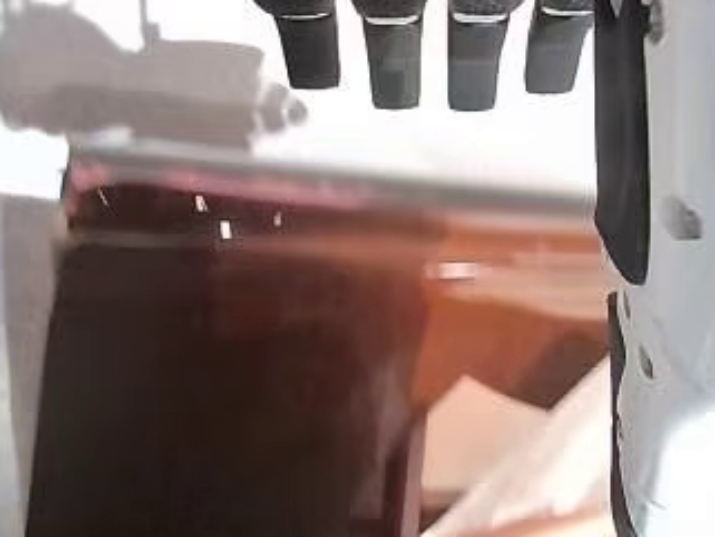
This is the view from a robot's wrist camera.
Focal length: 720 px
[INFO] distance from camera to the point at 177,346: 27 centimeters
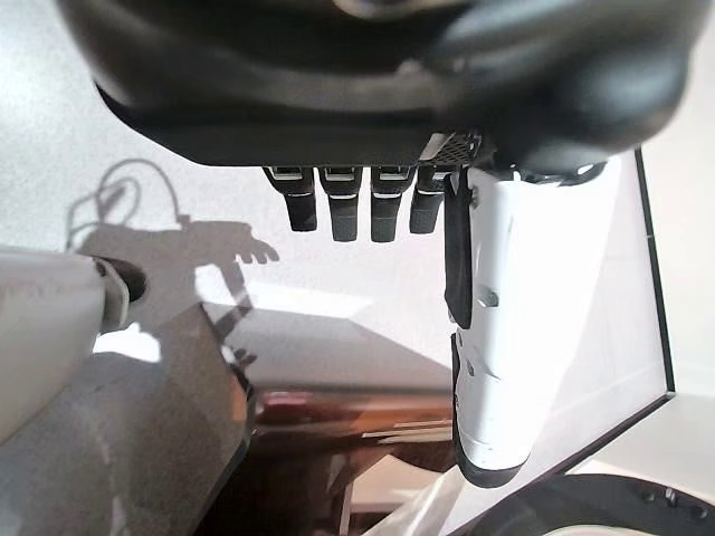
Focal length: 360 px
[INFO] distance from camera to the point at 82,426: 47 centimeters
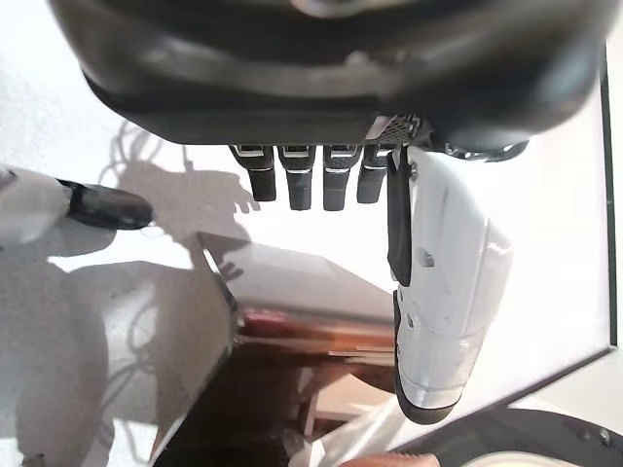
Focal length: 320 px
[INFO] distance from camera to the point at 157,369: 54 centimeters
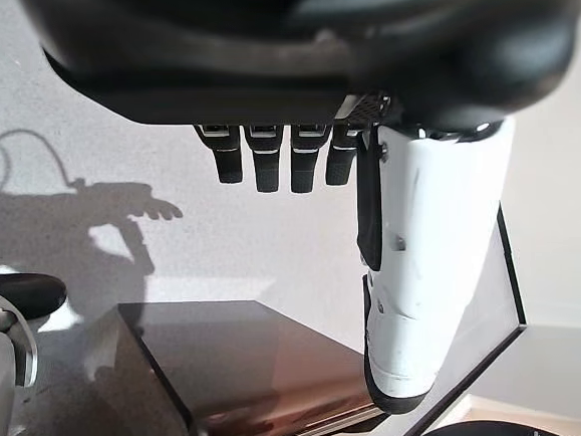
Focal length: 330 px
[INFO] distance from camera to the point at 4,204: 47 centimeters
